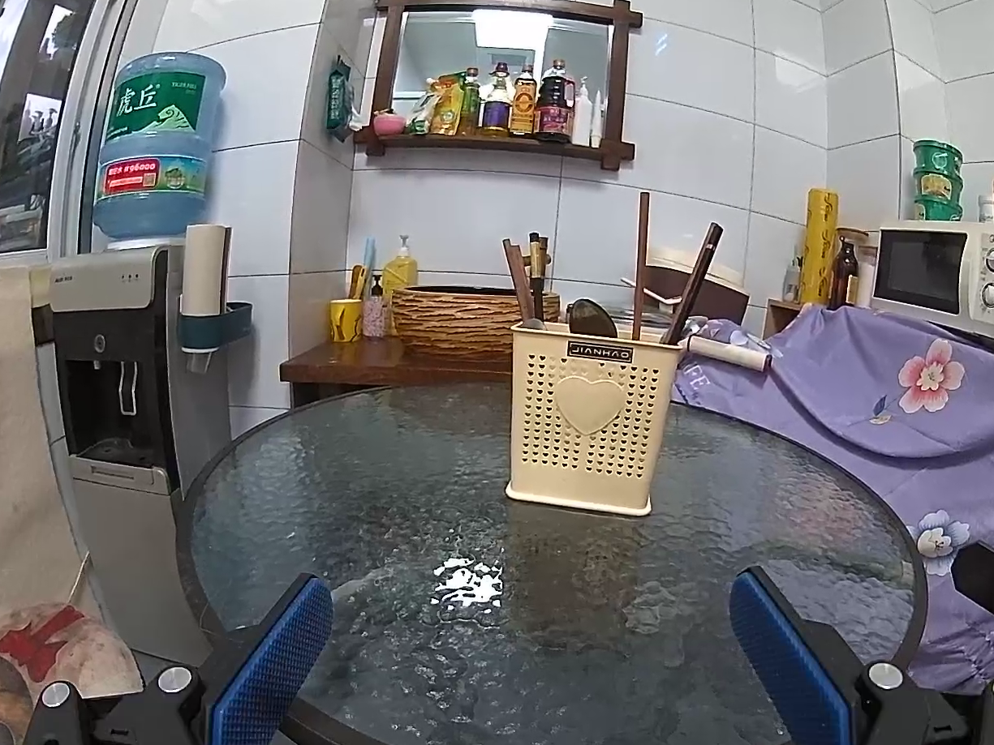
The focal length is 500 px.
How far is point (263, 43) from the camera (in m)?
0.732
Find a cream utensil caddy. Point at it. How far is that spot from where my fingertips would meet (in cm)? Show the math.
Where the fingertips would meet: pixel (531, 560), depth ≈ 13.1 cm
Cream utensil caddy: pixel (588, 417), depth ≈ 41.5 cm
Forward = object depth − fingertip depth = 41.5 − 13.1 = 28.4 cm
Right of the fingertips ≈ 4.7 cm
Down from the fingertips ≈ -4.6 cm
Distance = √(forward² + right² + down²) = √(28.4² + 4.7² + (-4.6)²) = 29.2 cm
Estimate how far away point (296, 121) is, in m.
0.814
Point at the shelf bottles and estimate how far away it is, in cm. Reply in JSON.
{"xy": [527, 104], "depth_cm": 111.3}
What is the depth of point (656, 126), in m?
1.226
